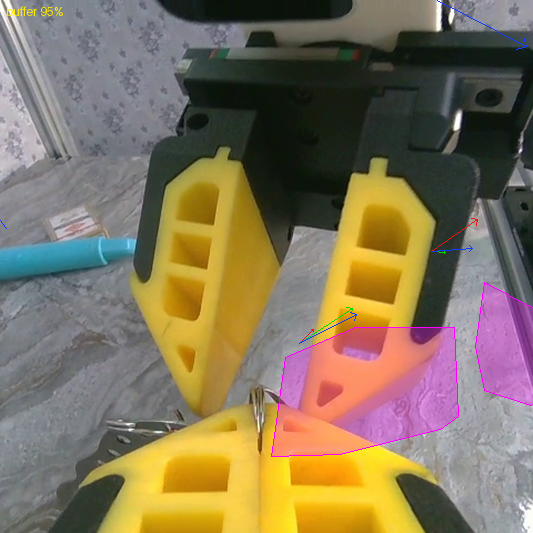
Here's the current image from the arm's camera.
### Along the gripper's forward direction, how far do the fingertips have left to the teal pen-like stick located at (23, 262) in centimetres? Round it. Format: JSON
{"estimate_cm": 35}

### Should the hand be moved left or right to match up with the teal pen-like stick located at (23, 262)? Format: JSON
{"estimate": "left"}

